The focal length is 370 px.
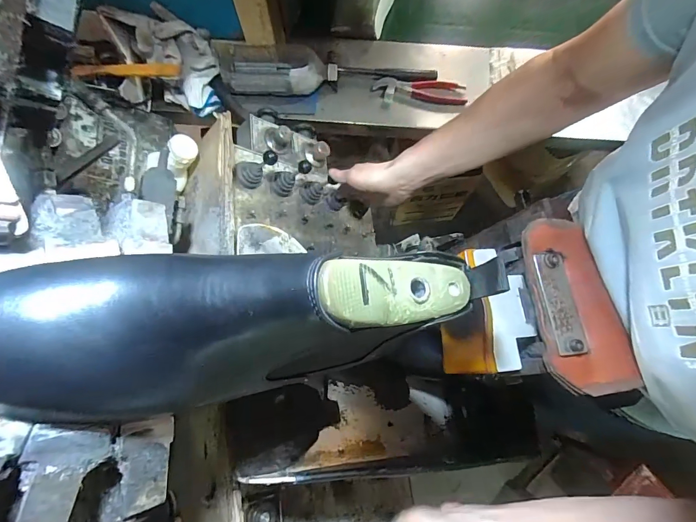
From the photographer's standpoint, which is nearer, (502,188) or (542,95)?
(542,95)

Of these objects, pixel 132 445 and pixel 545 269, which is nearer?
pixel 132 445

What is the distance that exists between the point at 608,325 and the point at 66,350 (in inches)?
15.13

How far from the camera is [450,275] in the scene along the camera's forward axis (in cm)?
22.4

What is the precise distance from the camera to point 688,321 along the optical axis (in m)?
0.241

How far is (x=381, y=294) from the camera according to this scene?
19.5 cm

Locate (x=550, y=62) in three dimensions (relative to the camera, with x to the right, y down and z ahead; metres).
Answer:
(0.225, -0.221, 0.414)

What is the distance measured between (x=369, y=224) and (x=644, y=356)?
1.737 ft

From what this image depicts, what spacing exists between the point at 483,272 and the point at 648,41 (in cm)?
24.6

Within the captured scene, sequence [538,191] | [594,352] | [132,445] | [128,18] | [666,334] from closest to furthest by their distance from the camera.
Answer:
[132,445] < [666,334] < [594,352] < [128,18] < [538,191]

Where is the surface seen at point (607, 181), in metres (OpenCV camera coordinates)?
(0.223, -0.069, 0.319)

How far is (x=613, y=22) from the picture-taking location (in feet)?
1.064

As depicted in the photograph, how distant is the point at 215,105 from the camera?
2.553ft

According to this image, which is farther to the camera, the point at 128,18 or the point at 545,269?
the point at 128,18

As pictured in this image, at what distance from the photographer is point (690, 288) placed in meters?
0.235

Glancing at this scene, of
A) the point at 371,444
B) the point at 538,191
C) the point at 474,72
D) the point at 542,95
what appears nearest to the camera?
the point at 542,95

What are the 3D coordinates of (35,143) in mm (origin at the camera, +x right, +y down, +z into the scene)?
(-273, -102, 324)

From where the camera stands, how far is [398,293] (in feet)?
0.659

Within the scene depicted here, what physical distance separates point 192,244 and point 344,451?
35.7 centimetres

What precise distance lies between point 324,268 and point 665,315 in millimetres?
247

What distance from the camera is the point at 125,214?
1.010 ft

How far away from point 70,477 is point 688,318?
0.388 m

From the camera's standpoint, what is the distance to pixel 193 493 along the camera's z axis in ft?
1.462
